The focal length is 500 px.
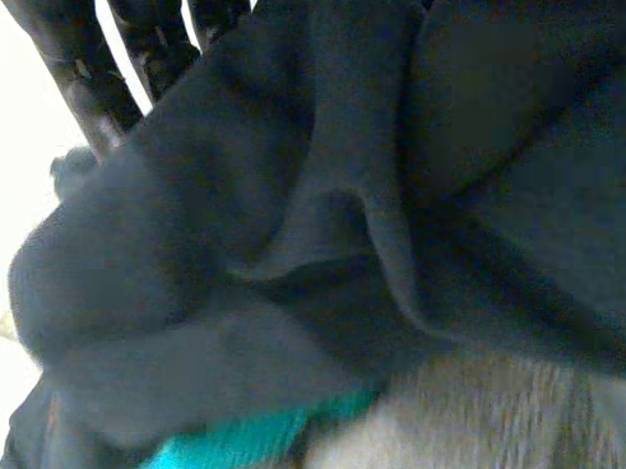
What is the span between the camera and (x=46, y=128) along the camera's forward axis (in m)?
0.455

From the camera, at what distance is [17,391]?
40.1cm

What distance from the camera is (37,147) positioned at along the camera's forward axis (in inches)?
17.93

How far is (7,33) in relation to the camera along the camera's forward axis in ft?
1.397

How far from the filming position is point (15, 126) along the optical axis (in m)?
0.445

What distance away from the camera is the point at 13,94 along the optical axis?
438 millimetres
